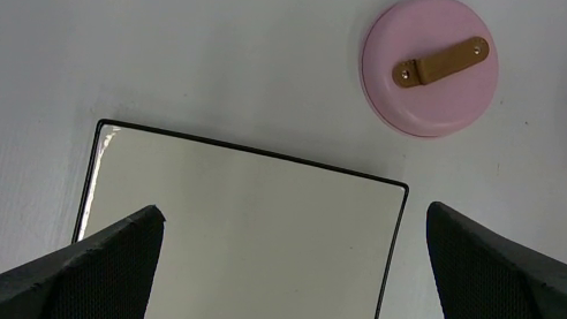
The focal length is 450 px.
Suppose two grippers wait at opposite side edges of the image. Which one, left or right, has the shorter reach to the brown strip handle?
Right

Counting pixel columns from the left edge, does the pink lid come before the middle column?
No

